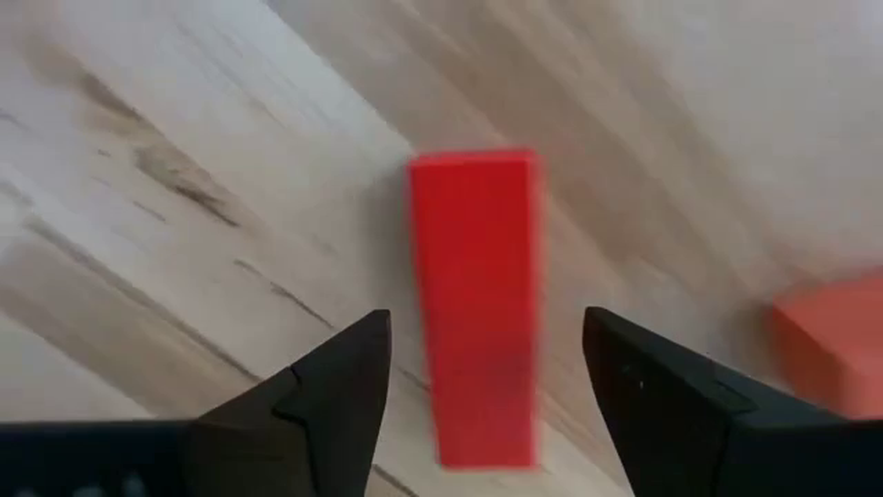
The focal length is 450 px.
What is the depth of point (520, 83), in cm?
10.2
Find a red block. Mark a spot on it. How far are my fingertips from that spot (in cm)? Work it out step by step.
Where the fingertips would meet: pixel (493, 326), depth: about 10.9 cm
Red block: pixel (473, 187), depth: about 10.1 cm
Forward = object depth - fingertip depth = 10.1 - 10.9 = -0.8 cm
Right of the fingertips: about -0.5 cm
Down from the fingertips: about -3.3 cm
Total distance = sqrt(forward^2 + right^2 + down^2) = sqrt((-0.8)^2 + (-0.5)^2 + (-3.3)^2) = 3.4 cm
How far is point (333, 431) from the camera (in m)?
0.068
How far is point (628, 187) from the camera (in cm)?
10.8
